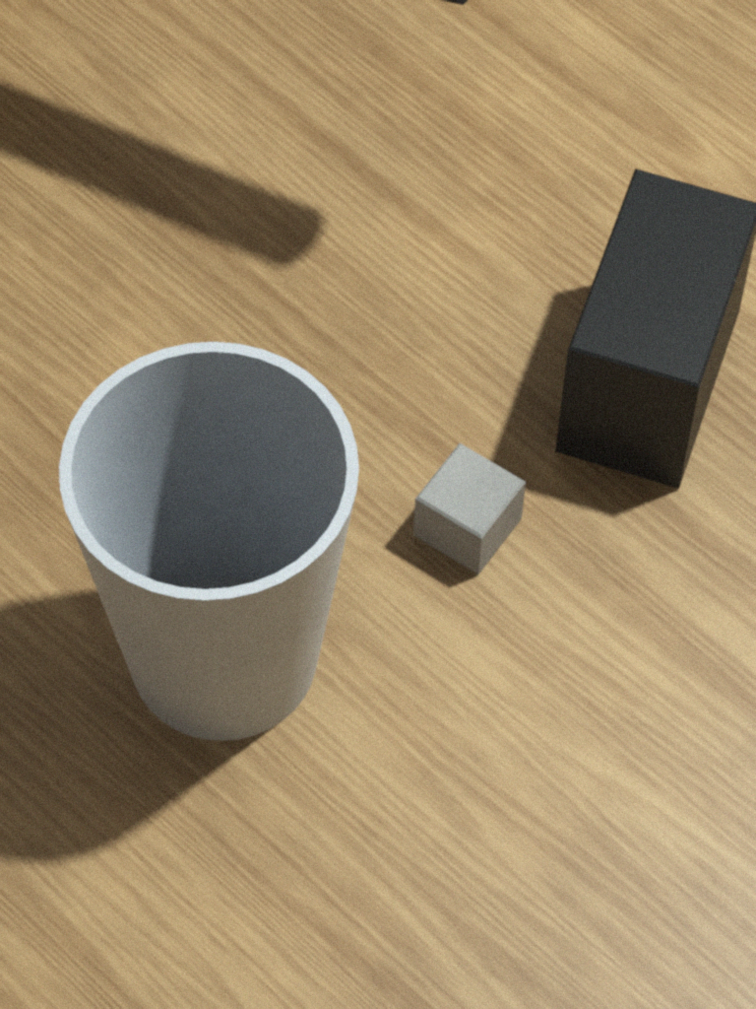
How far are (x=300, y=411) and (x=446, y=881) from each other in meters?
0.135

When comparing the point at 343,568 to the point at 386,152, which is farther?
the point at 386,152

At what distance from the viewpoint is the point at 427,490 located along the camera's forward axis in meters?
0.821

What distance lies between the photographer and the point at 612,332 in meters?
0.807

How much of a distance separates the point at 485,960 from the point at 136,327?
224 millimetres

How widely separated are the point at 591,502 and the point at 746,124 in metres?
0.147

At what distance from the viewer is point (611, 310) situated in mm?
811

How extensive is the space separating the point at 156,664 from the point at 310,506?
0.194 feet

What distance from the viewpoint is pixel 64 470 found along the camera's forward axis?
72.9cm

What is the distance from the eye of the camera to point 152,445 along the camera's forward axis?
770 millimetres

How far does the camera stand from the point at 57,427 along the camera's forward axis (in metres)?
0.856

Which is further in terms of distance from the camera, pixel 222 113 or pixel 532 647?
pixel 222 113

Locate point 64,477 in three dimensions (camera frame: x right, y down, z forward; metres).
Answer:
(-0.078, -0.007, 0.728)

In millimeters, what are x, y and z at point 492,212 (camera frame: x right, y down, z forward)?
(35, -90, 896)

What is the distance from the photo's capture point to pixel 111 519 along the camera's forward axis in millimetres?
772

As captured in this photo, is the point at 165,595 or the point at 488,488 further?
the point at 488,488

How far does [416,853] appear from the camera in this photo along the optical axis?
790 mm
